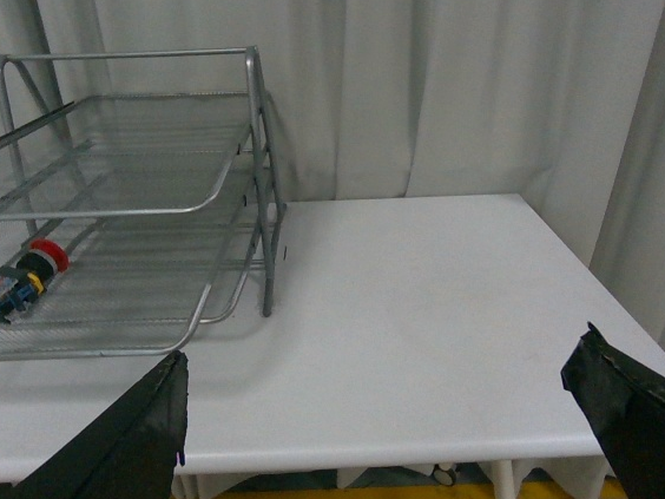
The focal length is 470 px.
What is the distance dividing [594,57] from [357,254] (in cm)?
41.8

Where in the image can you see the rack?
[228, 177]

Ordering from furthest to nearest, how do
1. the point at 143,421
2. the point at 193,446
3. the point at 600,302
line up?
the point at 600,302, the point at 193,446, the point at 143,421

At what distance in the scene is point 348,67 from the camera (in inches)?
25.82

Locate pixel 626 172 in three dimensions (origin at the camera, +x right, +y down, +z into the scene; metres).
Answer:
(0.465, -0.122, 0.746)

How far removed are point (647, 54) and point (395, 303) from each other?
0.461m

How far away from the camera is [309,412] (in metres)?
0.418

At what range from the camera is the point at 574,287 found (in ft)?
1.917

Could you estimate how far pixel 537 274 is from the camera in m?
0.610

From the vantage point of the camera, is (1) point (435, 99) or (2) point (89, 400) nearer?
(2) point (89, 400)

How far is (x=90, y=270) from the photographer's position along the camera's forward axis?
1.952 feet

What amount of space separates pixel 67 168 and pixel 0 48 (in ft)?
0.566

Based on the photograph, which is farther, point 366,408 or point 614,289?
point 614,289

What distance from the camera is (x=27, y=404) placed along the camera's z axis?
424 mm

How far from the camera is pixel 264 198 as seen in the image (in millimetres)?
540

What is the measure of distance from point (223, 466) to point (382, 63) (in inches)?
21.42

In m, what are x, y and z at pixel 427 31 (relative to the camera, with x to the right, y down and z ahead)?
(0.129, -0.298, 0.639)

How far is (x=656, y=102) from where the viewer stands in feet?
2.245
